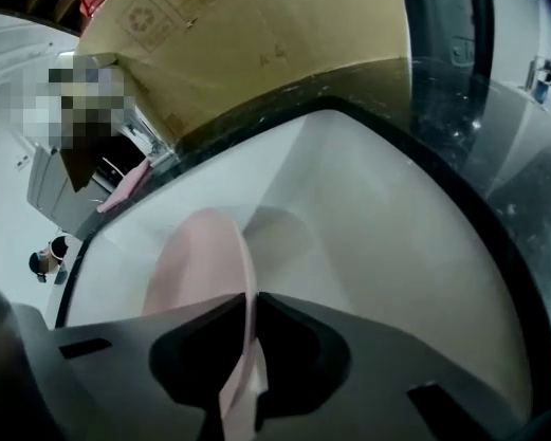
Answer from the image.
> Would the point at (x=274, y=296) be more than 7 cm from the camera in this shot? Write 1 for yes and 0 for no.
1
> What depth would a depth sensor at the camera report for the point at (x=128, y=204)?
16.8 cm.
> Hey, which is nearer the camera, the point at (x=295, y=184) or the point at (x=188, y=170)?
The point at (x=188, y=170).
